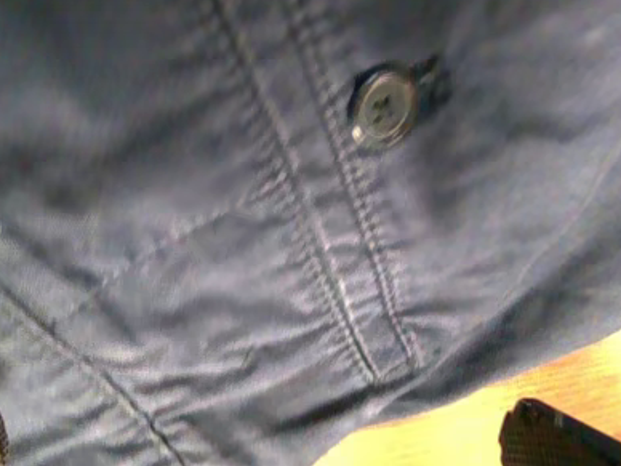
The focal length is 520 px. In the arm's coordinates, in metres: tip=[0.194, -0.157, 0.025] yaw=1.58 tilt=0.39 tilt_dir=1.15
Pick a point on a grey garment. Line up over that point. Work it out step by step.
Grey garment: at (79, 229)
Where the gripper would land: (207, 327)
Gap right in the image: about -0.022 m
Gap up in the image: about 0.030 m
Image right, in the arm's axes = (cos(yaw), sin(yaw)) = (cos(1.58), sin(1.58)) = (-0.009, 1.000)
Image up, in the arm's axes = (-sin(yaw), cos(yaw)) = (-1.000, -0.009)
Move = gap right * image right + gap up * image up = -0.022 * (-0.009, 1.000) + 0.030 * (-1.000, -0.009) = (-0.030, -0.022) m
Goal = tip + move = (0.194, -0.157) + (-0.030, -0.022) = (0.164, -0.179) m
Length of the move = sqrt((-0.030)^2 + (-0.022)^2) = 0.037 m
Lined up already (within 0.02 m)? 0.037 >= 0.02, so no
